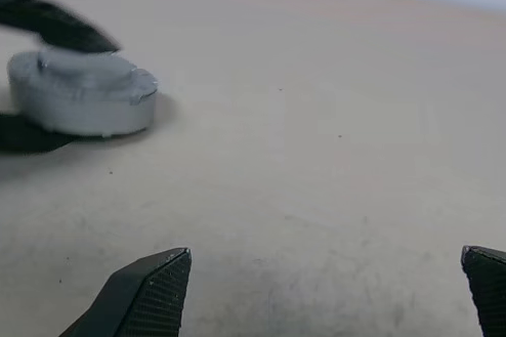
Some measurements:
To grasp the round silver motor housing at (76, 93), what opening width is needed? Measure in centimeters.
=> That'd be about 4.9 cm.
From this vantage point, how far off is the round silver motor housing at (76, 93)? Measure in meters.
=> The round silver motor housing at (76, 93) sits about 0.238 m away.
